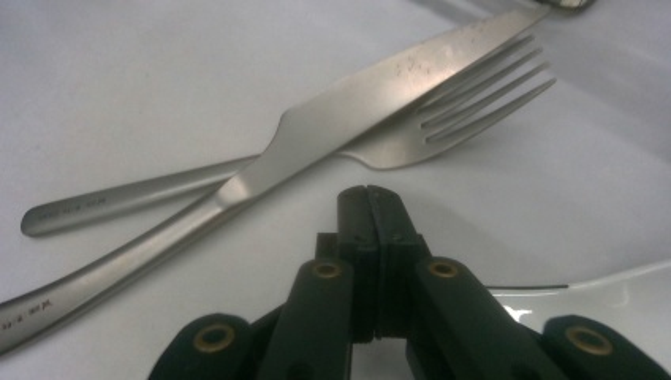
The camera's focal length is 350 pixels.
Query: Tell me the distance from the camera to the point at 499,78. [centimetres]
Result: about 11.8 cm
Query: Between the point at 499,78 and the knife at 333,119, how far is it (centimetres)?
Result: about 5.9 cm
Query: From the spoon at 610,292, how far is the point at 576,138 (centimetres)?
Result: about 4.9 cm
Query: Could you estimate how far the spoon at 610,292 is from the camera (centimetres)?
Result: about 9.6 cm
Query: How far away does the knife at 333,119 sit from the point where this was shot (centimetres)?
Result: about 11.9 cm
Query: From this vantage point, how far off is the point at 421,75 (centimetres)?
Result: about 11.8 cm
Query: The point at 375,162 is less than 15 cm from camera, true?
Result: yep
